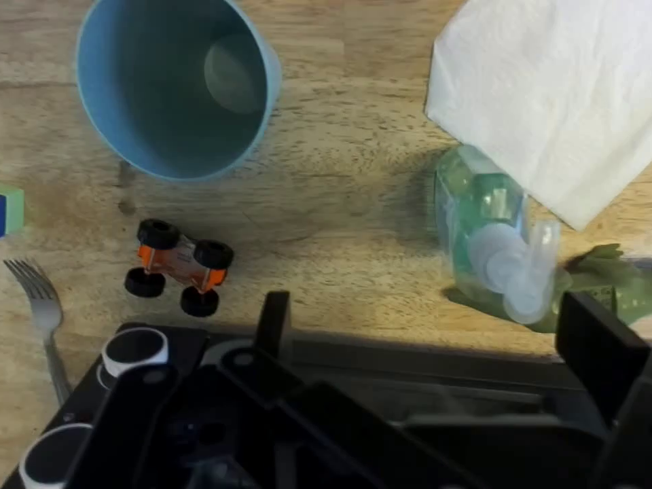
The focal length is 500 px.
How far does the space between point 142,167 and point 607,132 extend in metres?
0.295

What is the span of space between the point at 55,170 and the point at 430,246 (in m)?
0.289

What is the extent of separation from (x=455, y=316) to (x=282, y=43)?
0.782 ft

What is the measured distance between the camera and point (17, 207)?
38.4cm

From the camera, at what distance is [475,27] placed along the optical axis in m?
0.318

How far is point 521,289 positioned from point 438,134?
174 mm

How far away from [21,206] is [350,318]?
27.0cm

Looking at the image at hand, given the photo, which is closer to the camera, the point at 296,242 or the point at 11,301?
the point at 296,242

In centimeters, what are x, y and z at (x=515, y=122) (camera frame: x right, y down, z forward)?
(12.9, -8.3, 33.7)

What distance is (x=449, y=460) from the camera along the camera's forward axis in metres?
0.077

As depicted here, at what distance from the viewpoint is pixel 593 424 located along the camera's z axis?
339 millimetres

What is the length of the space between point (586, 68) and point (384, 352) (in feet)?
0.782

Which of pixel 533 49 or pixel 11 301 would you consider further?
pixel 11 301

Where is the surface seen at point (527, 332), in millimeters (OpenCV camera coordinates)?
(159, 69, 390)

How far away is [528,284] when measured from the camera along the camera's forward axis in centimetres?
19.8

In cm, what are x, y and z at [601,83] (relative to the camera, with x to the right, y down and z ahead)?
(18.0, -10.5, 32.4)

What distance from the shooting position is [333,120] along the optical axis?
34.9cm

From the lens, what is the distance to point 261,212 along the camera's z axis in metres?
0.377

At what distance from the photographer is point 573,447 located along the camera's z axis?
0.089 metres

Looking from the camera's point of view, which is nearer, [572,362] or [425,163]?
[572,362]

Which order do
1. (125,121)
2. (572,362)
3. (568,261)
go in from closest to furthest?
1. (572,362)
2. (125,121)
3. (568,261)

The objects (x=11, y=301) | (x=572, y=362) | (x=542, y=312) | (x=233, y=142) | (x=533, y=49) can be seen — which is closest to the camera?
(x=572, y=362)

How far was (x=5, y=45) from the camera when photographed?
1.146ft
